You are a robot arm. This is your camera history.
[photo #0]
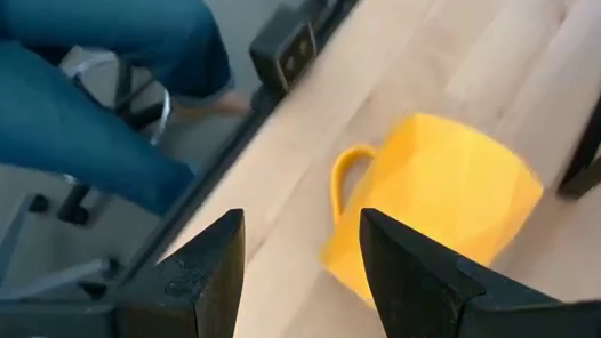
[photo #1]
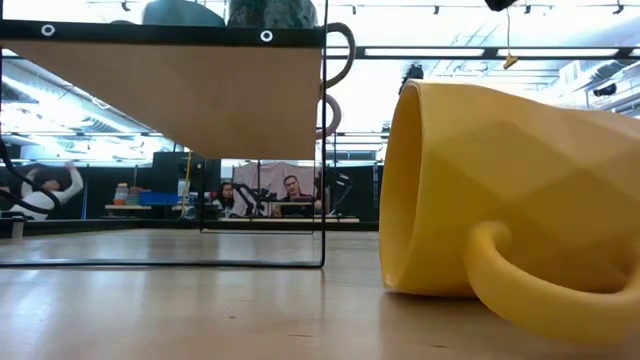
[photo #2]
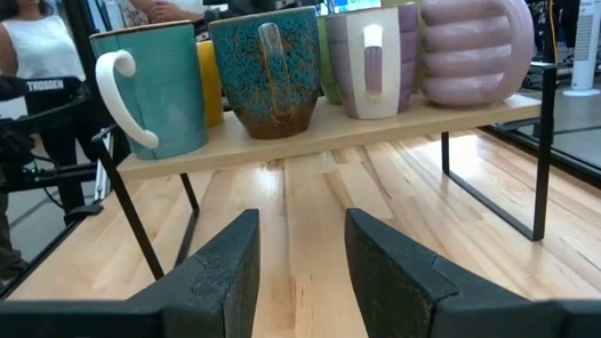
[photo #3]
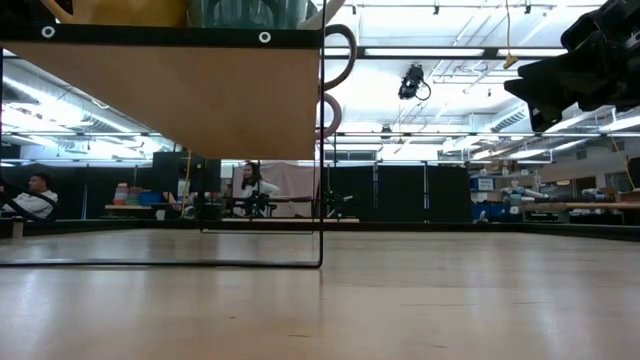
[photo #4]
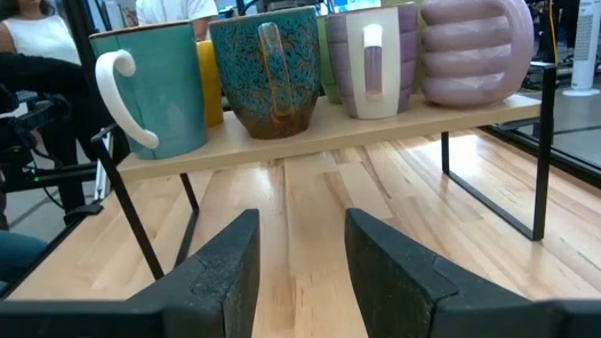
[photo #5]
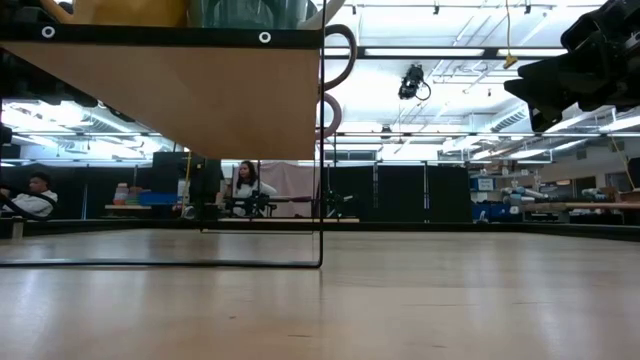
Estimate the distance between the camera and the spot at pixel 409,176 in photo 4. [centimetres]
58.3
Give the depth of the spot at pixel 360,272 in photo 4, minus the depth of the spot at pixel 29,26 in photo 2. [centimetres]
-188.1
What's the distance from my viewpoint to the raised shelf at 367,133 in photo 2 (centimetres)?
34.3
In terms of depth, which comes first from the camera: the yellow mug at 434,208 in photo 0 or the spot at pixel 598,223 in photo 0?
yellow mug at 434,208 in photo 0
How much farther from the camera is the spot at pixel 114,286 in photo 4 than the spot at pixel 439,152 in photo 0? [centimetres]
22.6
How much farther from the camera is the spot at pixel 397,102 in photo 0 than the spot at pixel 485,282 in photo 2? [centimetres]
22.7
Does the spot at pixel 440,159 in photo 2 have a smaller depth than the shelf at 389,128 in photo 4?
no
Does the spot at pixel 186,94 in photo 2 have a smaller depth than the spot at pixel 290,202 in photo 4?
yes
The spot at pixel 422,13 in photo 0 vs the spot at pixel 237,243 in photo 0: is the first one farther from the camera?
yes
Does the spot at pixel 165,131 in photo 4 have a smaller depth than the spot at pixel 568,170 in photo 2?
yes
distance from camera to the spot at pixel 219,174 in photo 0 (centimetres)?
29.5
